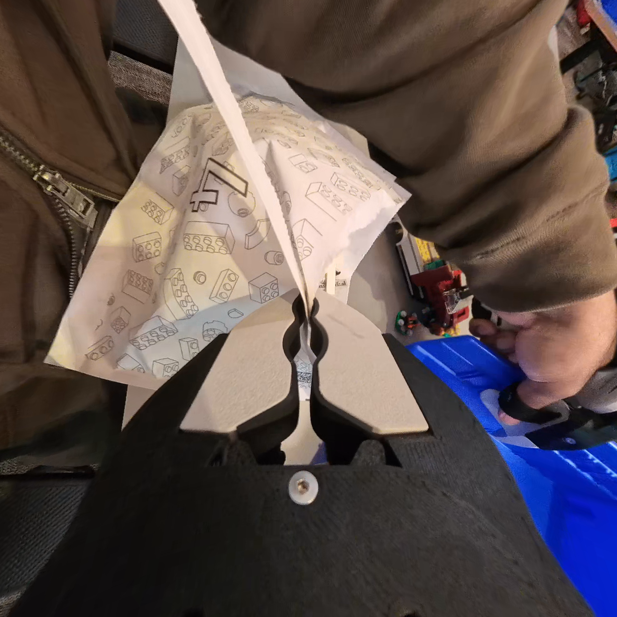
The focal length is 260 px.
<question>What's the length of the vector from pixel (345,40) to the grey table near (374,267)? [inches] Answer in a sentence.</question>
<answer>It comes to 8.1in.</answer>
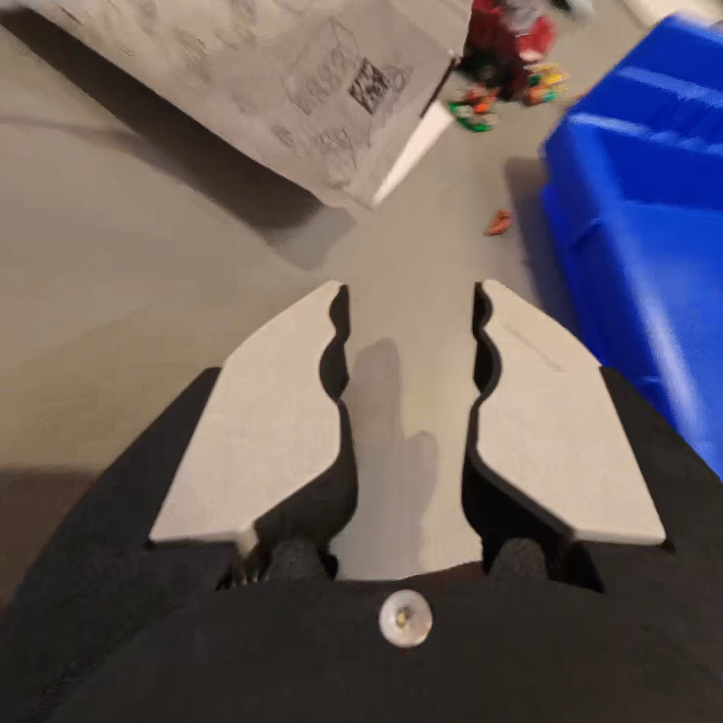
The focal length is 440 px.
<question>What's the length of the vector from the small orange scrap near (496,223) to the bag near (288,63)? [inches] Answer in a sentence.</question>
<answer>It comes to 5.4in.</answer>
